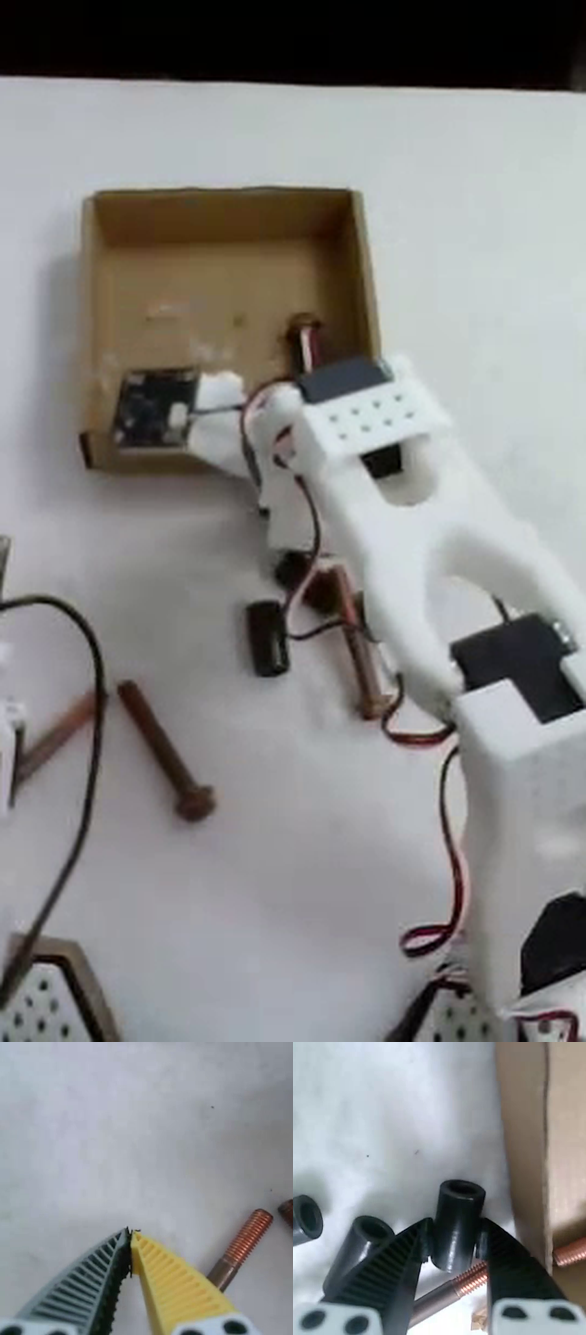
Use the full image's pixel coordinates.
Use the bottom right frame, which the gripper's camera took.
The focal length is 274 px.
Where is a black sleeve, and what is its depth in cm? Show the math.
Location: (456, 1219)
Opposite edges: (448, 1272), (464, 1181)
Span in the image = √((464 - 448)² + (1272 - 1181)²) = 92 px
Real span ≈ 4.2 cm
Distance = focal length · real span / span in the image = 274 · 4.2 / 92 = 12.5 cm
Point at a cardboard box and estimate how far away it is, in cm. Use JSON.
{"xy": [523, 1159], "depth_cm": 10.3}
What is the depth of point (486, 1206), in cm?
13.2
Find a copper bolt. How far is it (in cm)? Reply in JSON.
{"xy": [468, 1277], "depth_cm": 13.7}
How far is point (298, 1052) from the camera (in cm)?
9.8
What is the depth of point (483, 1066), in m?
0.107
